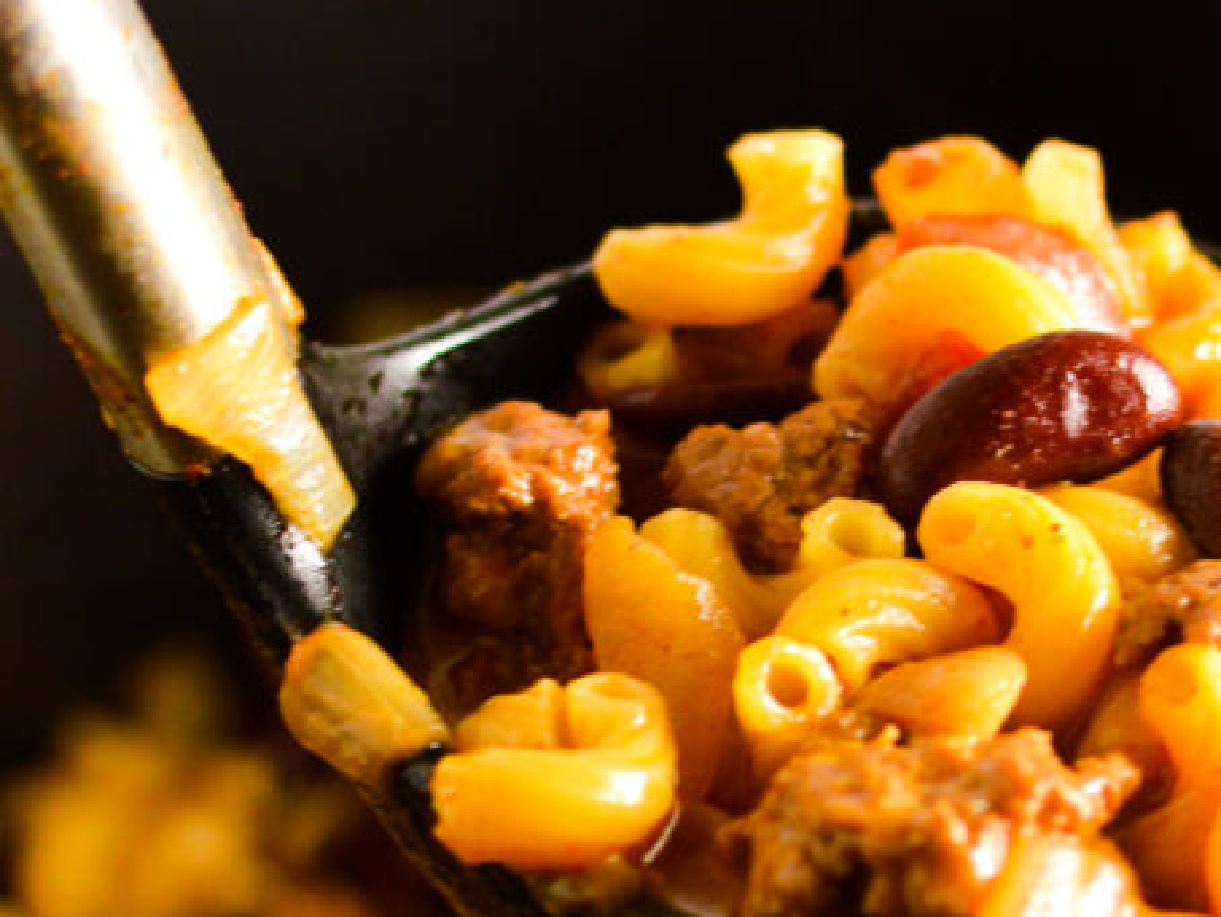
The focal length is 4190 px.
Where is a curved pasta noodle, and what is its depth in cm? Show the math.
Location: (665, 641)
Edges: (609, 523), (716, 770)
Size in the image = √((716 − 609)² + (770 − 523)²) = 269 px
Actual size ≈ 1.8 cm
Depth = focal length × actual size / size in the image = 4190 × 1.8 / 269 = 28.0 cm
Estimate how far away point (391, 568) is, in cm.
29.3
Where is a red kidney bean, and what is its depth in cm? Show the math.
Location: (1031, 418)
Edges: (880, 463), (1171, 377)
Size in the image = √((1171 − 880)² + (463 − 377)²) = 303 px
Actual size ≈ 2.0 cm
Depth = focal length × actual size / size in the image = 4190 × 2.0 / 303 = 27.7 cm
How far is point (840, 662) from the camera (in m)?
0.268
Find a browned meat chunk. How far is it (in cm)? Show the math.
Location: (907, 829)
Edges: (746, 875), (1133, 765)
Size in the image = √((1133 − 746)² + (875 − 765)²) = 402 px
Actual size ≈ 2.4 cm
Depth = focal length × actual size / size in the image = 4190 × 2.4 / 402 = 25.0 cm
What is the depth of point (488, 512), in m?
0.283
